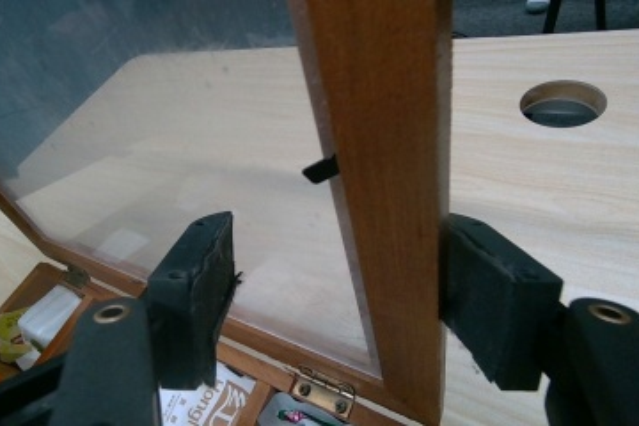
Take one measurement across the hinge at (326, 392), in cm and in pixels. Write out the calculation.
True size ≈ 2.4 cm
Endpoints: (296, 378), (352, 405)
Size in pixels = √((352 - 296)² + (405 - 378)²) = 62 px
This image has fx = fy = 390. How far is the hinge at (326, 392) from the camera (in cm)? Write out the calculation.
Depth = focal length · true size / size in pixels = 390 · 2.4 / 62 = 15.1 cm
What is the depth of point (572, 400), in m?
0.062
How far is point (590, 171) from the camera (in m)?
0.227
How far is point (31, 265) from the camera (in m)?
0.342
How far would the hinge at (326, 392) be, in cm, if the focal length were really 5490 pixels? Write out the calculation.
Depth = focal length · true size / size in pixels = 5490 · 2.4 / 62 = 212.5 cm
